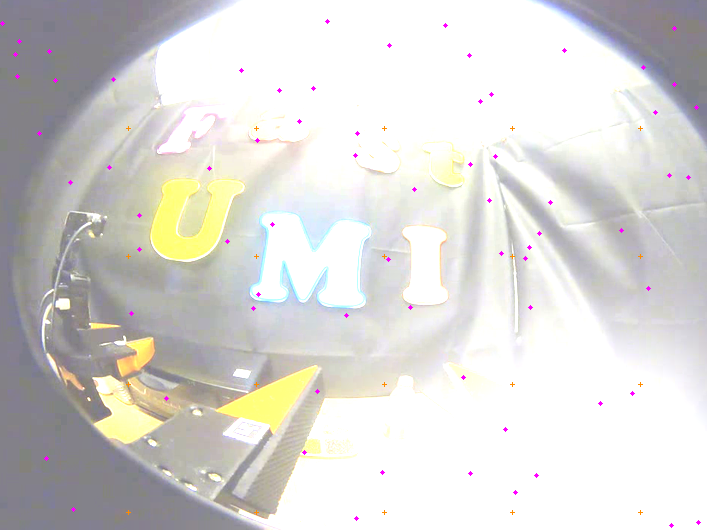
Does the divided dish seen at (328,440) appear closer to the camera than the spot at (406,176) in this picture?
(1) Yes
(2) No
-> 1
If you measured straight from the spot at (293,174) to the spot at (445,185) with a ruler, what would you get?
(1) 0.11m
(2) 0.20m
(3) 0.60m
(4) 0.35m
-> 3
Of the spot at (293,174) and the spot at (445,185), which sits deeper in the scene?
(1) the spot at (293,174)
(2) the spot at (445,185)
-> 2
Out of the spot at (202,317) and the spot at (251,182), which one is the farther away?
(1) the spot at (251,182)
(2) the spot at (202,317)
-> 1
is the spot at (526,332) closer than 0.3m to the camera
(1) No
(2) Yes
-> 1
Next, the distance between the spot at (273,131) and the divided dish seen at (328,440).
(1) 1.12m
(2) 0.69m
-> 1
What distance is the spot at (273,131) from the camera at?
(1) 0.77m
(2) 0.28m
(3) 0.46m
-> 1
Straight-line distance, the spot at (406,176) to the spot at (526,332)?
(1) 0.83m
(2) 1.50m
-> 1
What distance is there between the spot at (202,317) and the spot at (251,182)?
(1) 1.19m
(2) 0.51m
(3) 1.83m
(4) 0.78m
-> 2
